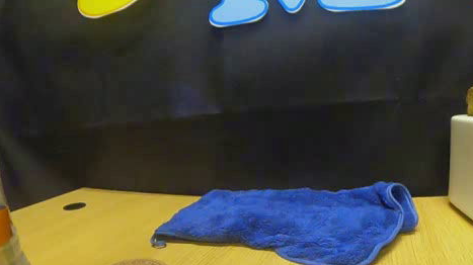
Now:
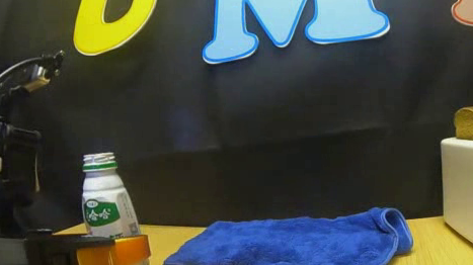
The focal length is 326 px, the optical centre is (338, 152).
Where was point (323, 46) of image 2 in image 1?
[335, 13]
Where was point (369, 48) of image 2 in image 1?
[382, 19]
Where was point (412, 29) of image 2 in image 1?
[428, 4]
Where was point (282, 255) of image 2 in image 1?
[280, 227]
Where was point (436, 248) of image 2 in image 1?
[441, 228]
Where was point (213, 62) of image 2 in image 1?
[219, 25]
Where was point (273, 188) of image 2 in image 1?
[274, 159]
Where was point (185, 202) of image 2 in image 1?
[181, 169]
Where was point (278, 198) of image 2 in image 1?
[278, 169]
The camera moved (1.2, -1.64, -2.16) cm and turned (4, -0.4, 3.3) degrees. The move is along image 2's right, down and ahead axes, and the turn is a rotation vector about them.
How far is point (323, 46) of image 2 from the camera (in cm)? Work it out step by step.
Match in image 1: (335, 13)
Lens distortion: too large to triangulate
Depth: about 57.4 cm
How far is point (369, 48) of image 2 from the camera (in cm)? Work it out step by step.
Match in image 1: (382, 19)
Lens distortion: too large to triangulate
Depth: about 57.3 cm
